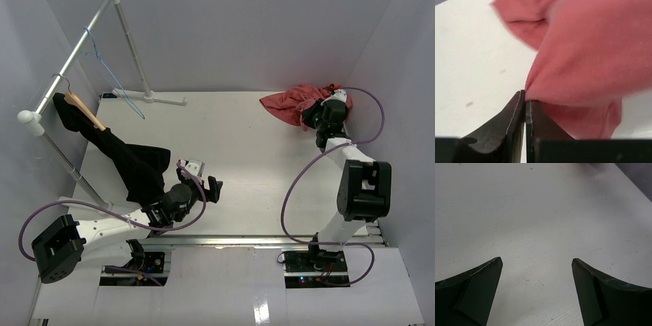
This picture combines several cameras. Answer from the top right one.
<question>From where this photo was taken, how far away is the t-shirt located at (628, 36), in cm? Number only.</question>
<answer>15</answer>
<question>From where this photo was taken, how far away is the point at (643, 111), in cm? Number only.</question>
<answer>27</answer>
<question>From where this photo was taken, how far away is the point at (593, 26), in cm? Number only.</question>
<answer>15</answer>
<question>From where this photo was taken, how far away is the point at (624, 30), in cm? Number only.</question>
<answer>15</answer>
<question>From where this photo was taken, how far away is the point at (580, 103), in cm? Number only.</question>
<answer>15</answer>
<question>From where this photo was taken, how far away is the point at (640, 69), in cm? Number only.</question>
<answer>15</answer>
